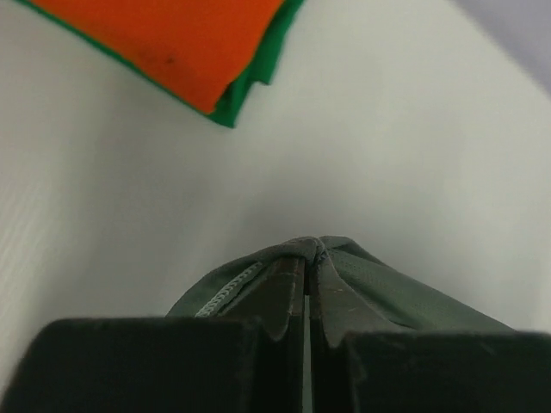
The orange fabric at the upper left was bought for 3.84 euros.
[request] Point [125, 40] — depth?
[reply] 24.2 centimeters
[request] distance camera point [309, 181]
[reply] 34.8 centimeters
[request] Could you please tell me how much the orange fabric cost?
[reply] 3.84 euros
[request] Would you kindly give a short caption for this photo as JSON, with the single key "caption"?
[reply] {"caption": "A gripper pinching dark green fabric near folded orange and green cloth on a pale surface"}
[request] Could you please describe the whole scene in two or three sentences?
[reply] A dark gripper at the bottom of the view is pinching a piece of dark grey-green fabric over a pale surface. Folded orange and green fabric lies at the upper left. A lavender-grey area shows in the upper right corner.
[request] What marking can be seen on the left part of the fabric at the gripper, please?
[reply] A light line of stitching
